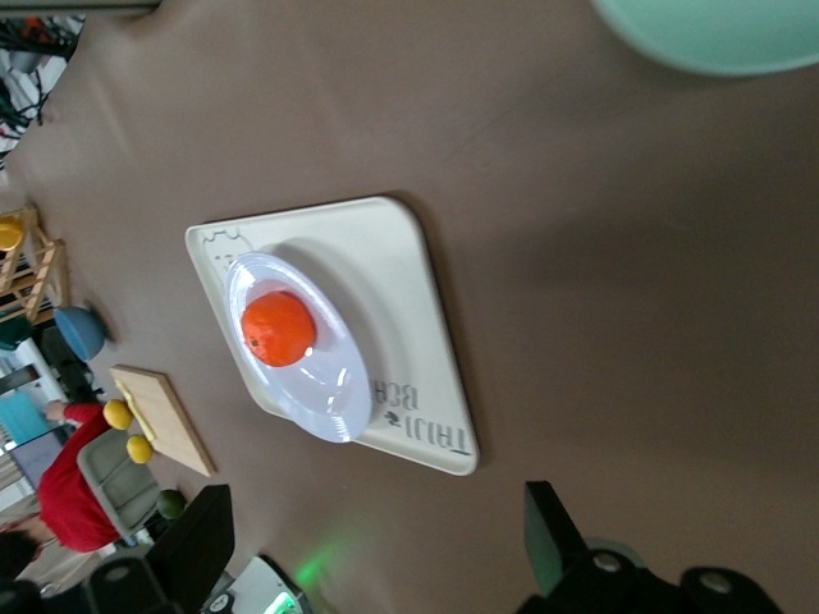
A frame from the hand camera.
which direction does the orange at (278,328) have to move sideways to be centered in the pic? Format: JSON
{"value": "right"}
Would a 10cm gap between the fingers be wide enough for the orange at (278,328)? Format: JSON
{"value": true}
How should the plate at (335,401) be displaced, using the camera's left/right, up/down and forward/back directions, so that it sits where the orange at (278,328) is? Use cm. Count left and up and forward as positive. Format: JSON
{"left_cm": 4.5, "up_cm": 8.4, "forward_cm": -6.8}
